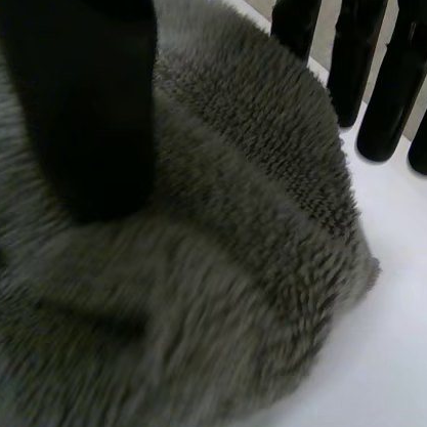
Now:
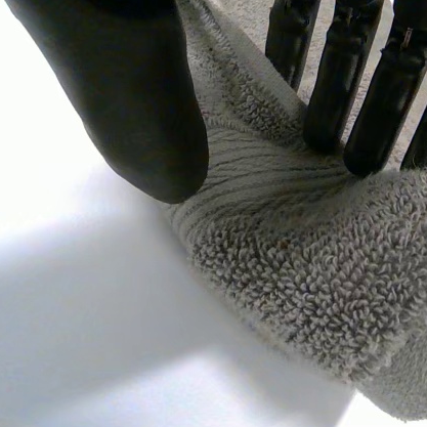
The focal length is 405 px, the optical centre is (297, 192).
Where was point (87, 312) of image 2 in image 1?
out of view
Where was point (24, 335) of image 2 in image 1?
out of view
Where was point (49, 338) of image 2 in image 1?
out of view
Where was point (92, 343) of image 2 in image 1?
out of view
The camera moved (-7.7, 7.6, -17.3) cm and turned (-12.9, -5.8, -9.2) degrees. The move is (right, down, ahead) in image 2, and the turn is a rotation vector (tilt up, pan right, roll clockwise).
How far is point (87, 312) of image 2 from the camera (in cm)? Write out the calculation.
Match in image 1: out of view, so can't triangulate
Depth ≈ 13.2 cm
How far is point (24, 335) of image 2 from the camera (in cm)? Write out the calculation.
Match in image 1: out of view, so can't triangulate
Depth ≈ 12.2 cm
